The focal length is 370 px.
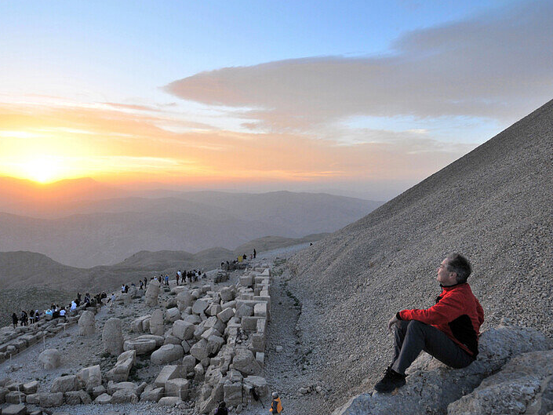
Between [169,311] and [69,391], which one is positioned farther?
[169,311]

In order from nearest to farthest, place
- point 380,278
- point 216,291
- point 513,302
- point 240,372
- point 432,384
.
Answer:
1. point 432,384
2. point 513,302
3. point 240,372
4. point 380,278
5. point 216,291

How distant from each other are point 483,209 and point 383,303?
6.18 metres

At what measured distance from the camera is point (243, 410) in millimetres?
9671

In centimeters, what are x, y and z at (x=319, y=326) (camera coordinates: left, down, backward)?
(-174, 501, -1531)

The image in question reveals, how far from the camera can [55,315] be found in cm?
2011

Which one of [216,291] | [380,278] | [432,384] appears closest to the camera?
[432,384]

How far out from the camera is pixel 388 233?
69.7 feet

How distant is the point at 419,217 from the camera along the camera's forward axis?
2103 centimetres

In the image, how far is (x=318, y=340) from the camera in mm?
14169

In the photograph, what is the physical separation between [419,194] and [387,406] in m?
25.1

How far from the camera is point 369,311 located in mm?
14142

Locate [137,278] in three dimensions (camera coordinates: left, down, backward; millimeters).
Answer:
(13587, 7019, -34747)

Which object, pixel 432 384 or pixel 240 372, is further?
pixel 240 372

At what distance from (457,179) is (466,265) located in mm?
22436

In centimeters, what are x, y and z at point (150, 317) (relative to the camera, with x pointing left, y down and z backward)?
(623, 542, -1744)

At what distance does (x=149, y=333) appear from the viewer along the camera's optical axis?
55.7 ft

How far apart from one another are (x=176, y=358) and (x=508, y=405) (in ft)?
41.5

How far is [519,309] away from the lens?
8.91m

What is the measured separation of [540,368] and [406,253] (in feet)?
45.1

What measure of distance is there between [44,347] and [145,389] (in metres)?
8.43

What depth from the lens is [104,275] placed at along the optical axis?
36475 mm

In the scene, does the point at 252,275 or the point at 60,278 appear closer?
the point at 252,275
